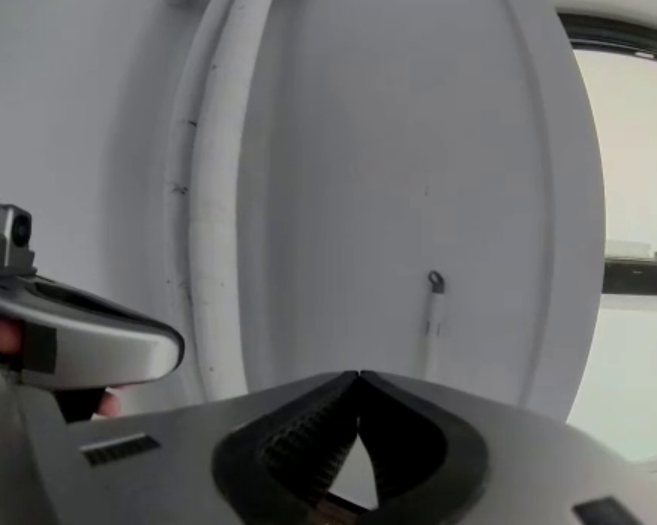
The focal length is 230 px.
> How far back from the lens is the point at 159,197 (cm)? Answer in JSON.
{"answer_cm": 64.2}
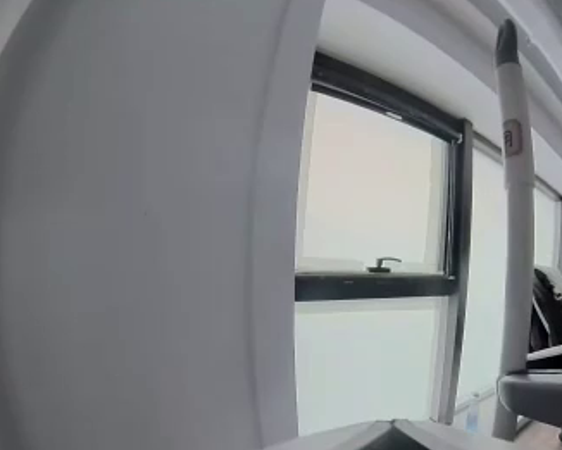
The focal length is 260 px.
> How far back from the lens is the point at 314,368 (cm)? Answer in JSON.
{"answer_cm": 90.8}
